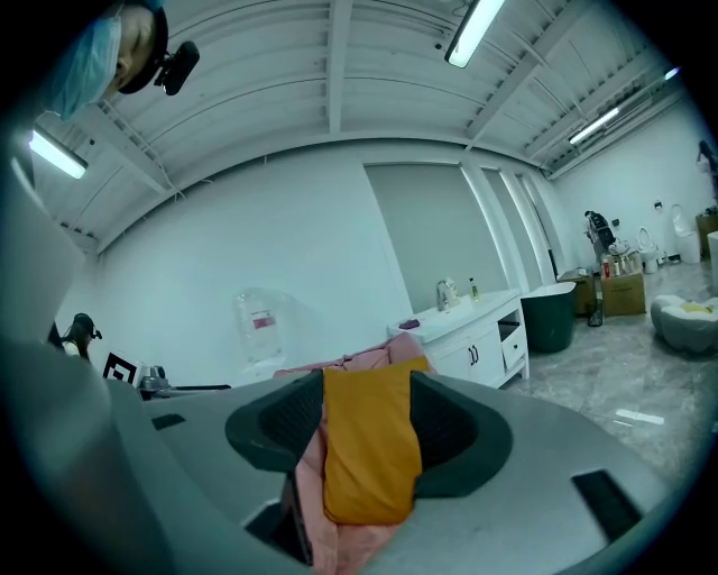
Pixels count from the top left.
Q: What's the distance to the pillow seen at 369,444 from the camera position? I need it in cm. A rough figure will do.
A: 39
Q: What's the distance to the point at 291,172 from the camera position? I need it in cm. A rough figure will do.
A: 143
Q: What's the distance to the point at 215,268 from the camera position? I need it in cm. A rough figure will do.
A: 121
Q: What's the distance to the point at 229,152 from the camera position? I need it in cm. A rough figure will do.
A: 118
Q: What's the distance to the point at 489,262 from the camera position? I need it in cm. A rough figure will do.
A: 184
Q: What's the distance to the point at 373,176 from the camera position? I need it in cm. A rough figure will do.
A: 172
